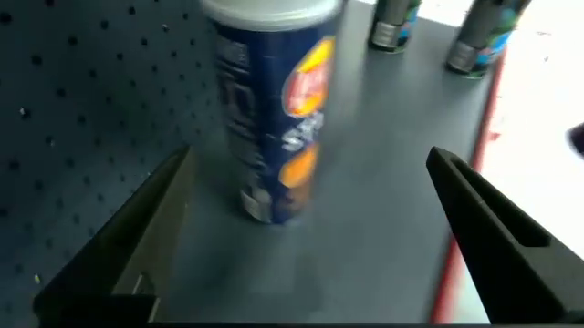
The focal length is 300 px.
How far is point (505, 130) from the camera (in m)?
0.387
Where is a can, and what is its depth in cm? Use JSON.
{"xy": [392, 42], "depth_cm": 45.5}
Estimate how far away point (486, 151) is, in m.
0.358
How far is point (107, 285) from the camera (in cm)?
6.7
